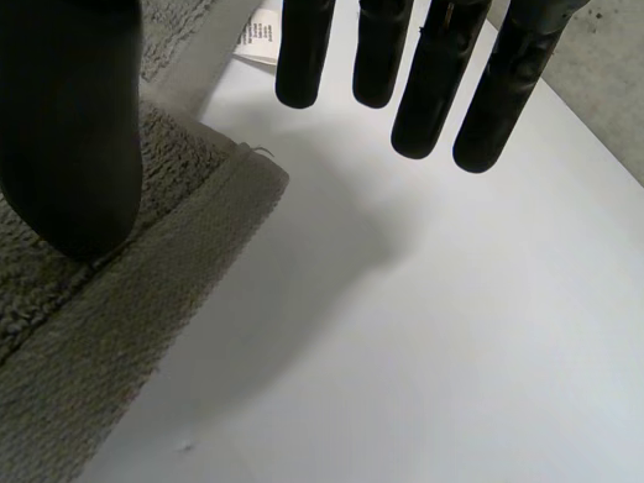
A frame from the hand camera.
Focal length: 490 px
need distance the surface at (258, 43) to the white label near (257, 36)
roughly 5 millimeters
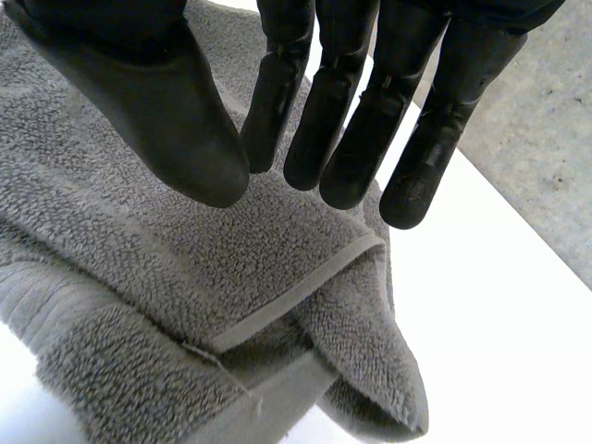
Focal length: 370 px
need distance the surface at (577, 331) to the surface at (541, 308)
roughly 61 millimeters
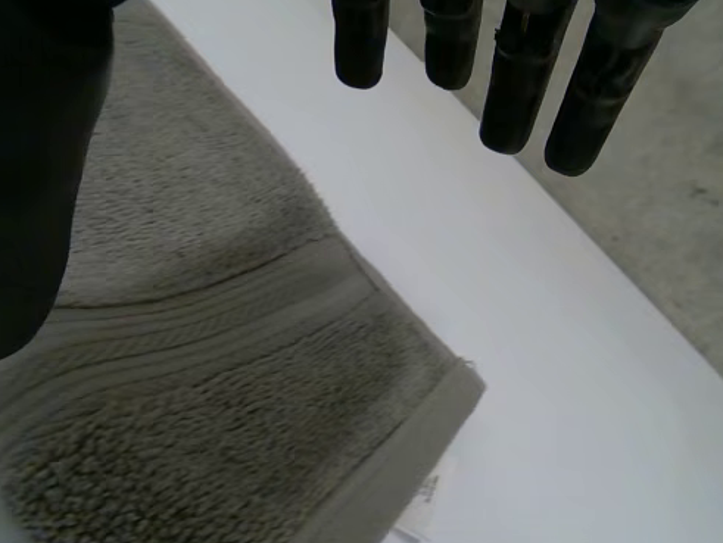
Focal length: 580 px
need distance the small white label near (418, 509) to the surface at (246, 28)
roughly 351 millimeters
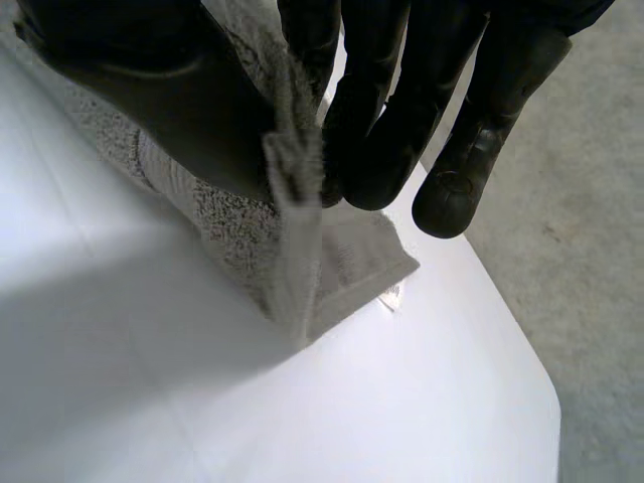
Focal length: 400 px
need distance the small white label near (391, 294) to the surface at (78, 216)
roughly 266 millimeters
